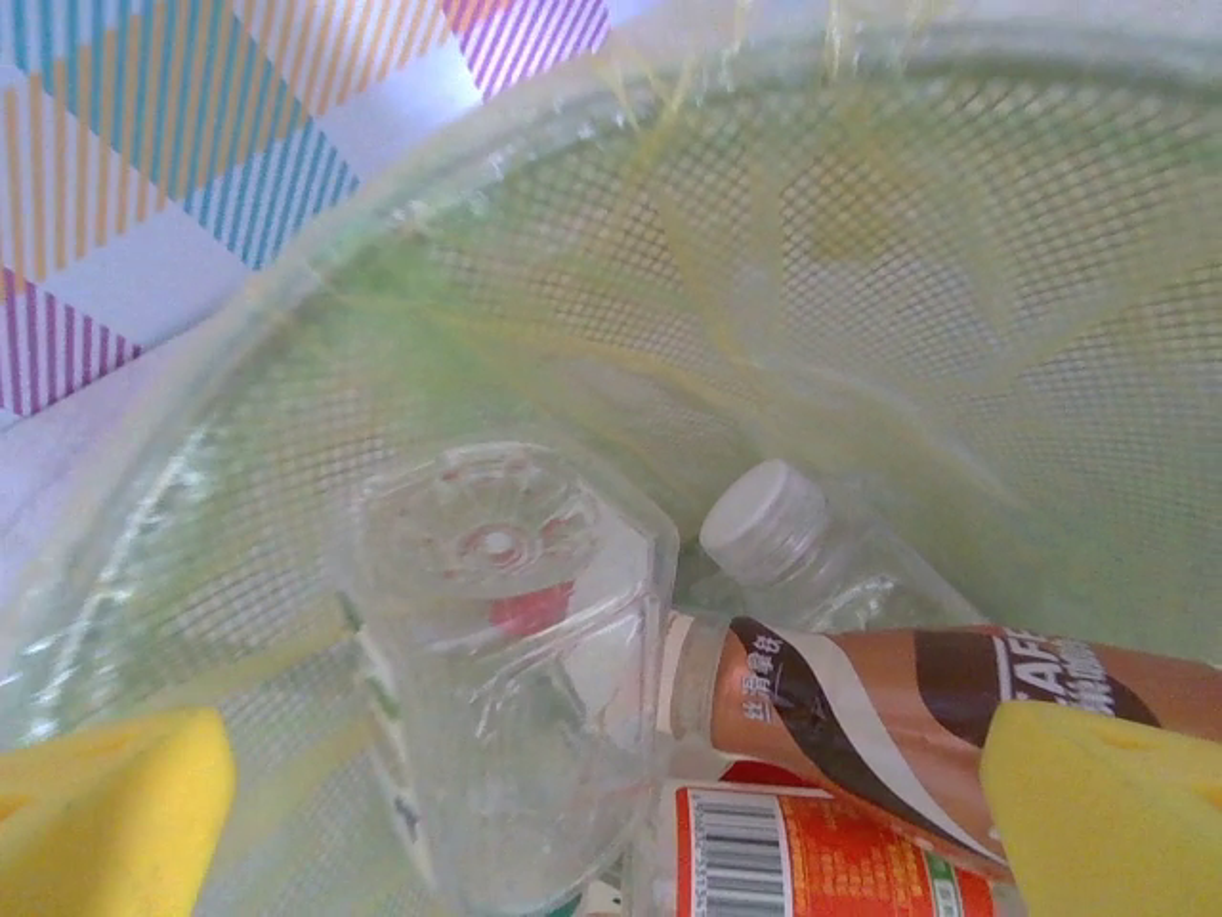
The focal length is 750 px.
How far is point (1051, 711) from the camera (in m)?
0.084
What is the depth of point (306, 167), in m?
0.421
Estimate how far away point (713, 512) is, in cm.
24.8
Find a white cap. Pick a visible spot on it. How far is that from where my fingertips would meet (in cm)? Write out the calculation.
Where the fingertips would meet: at (606, 744), depth ≈ 9.3 cm
White cap: at (766, 520), depth ≈ 23.4 cm
Forward = object depth − fingertip depth = 23.4 − 9.3 = 14.1 cm
Right of the fingertips ≈ 5.1 cm
Down from the fingertips ≈ -1.7 cm
Straight-line distance = √(forward² + right² + down²) = √(14.1² + 5.1² + (-1.7)²) = 15.1 cm
